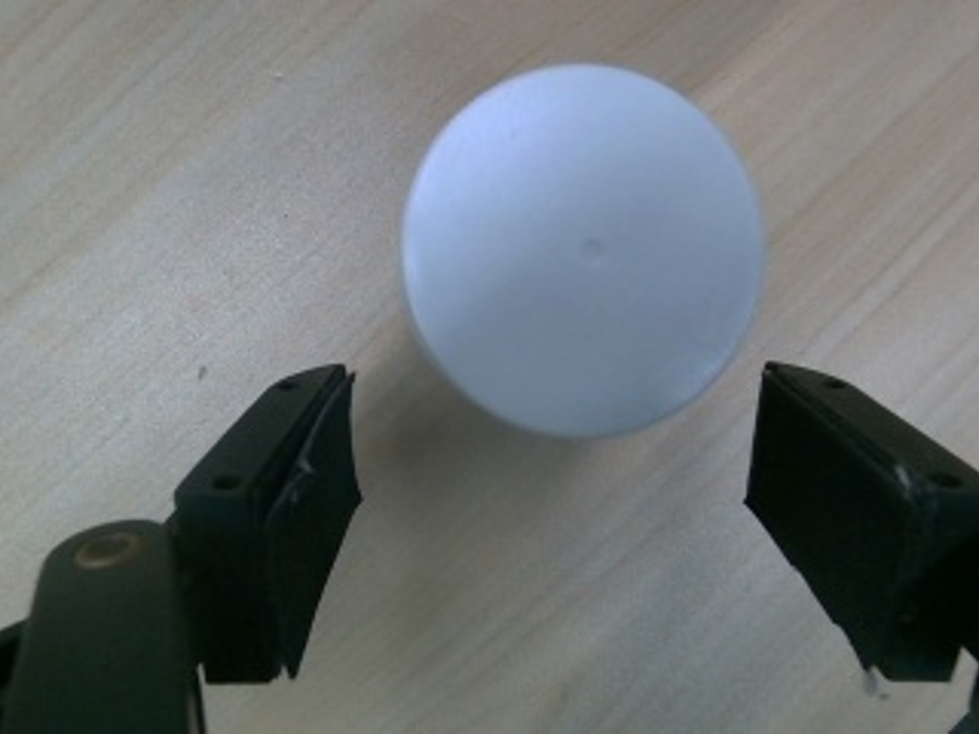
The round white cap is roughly 4.0 cm across.
